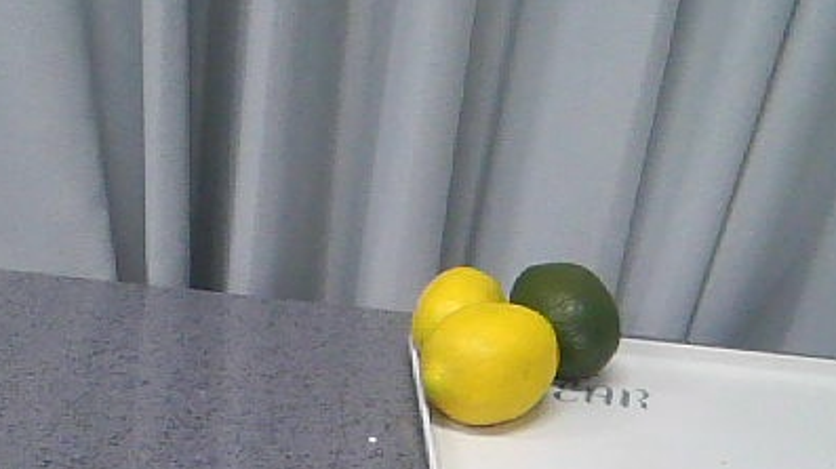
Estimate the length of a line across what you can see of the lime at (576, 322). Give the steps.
Real size ≈ 7.2 cm
Edges: (541, 265), (604, 367)
Size in the image = sqrt((604 - 541)^2 + (367 - 265)^2) = 120 px
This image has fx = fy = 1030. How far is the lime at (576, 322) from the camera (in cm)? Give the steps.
Depth = focal length * real size / size in the image = 1030 * 7.2 / 120 = 61.8 cm
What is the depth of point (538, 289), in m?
0.613
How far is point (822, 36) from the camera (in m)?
0.669
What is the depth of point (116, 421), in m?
0.521
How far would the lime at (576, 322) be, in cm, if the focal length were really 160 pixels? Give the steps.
Depth = focal length * real size / size in the image = 160 * 7.2 / 120 = 9.6 cm
